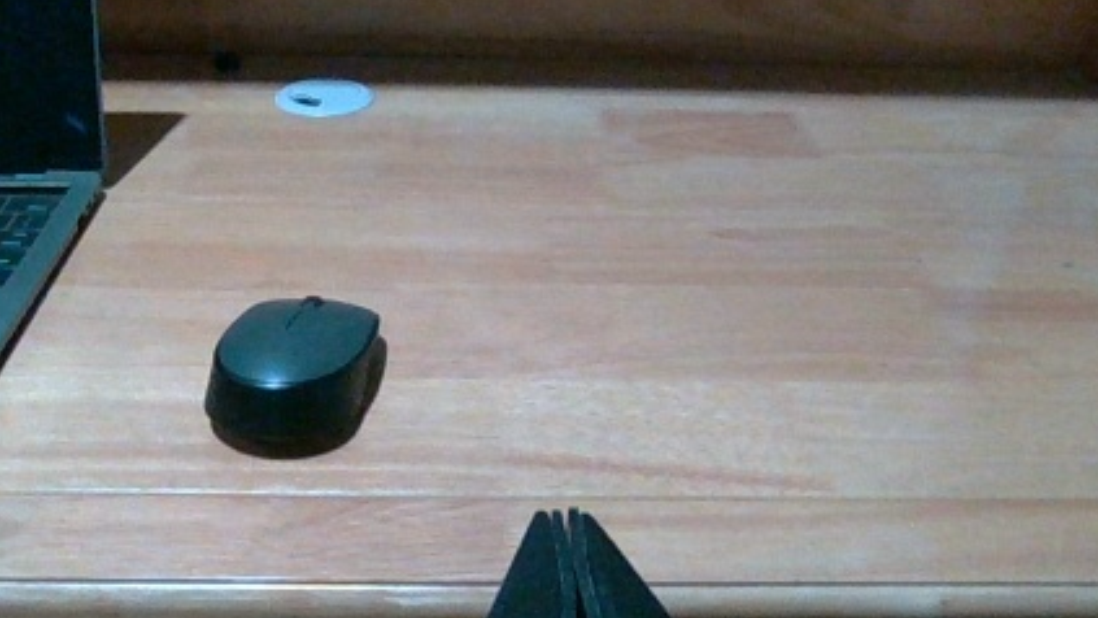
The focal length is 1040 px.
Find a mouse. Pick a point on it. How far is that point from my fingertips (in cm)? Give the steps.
Where the fingertips would meet: at (533, 543), depth ≈ 10.0 cm
Mouse: at (299, 362), depth ≈ 38.3 cm
Ahead = object depth - fingertip depth = 38.3 - 10.0 = 28.3 cm
Right of the fingertips ≈ -6.4 cm
Down from the fingertips ≈ -0.4 cm
Distance = sqrt(ahead^2 + right^2 + down^2) = sqrt(28.3^2 + (-6.4)^2 + (-0.4)^2) = 29.0 cm
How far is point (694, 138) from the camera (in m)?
0.646
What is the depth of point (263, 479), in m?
0.370
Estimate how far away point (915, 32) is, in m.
0.764
